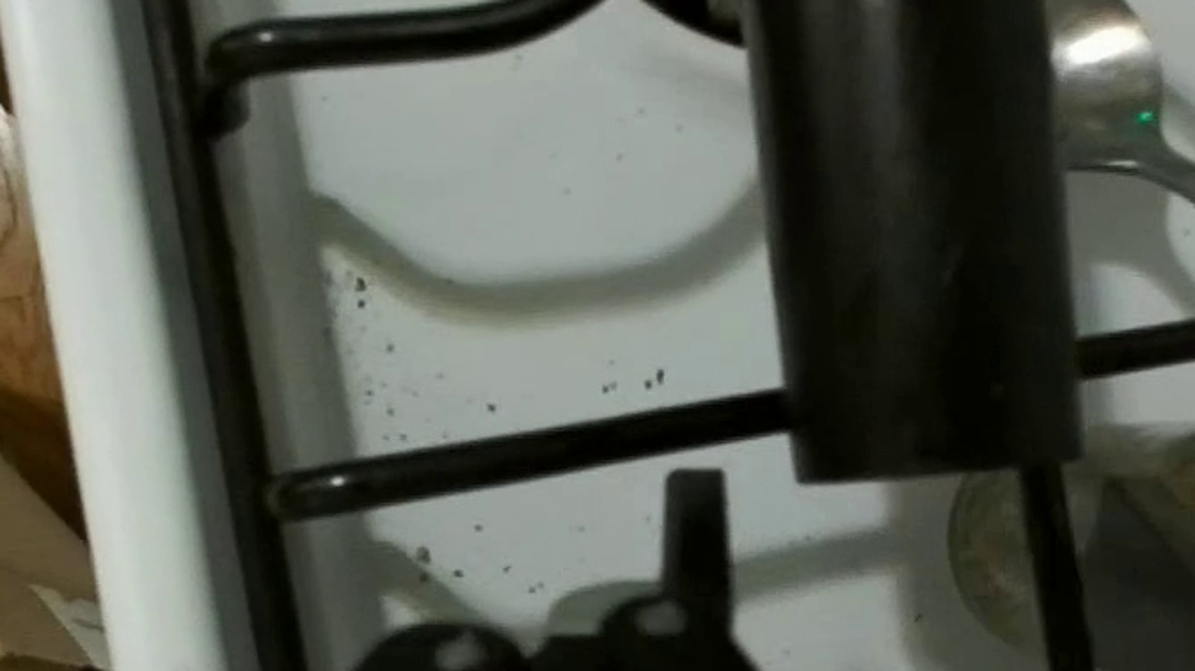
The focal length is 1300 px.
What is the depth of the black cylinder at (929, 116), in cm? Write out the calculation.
Real size ≈ 3.5 cm
Opposite edges: (758, 129), (1051, 108)
Apparent size = √((1051 − 758)² + (129 − 108)²) = 294 px
Distance = focal length × real size / apparent size = 1300 × 3.5 / 294 = 15.5 cm
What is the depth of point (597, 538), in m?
0.229
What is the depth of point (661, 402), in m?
0.232
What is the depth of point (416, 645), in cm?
11.6
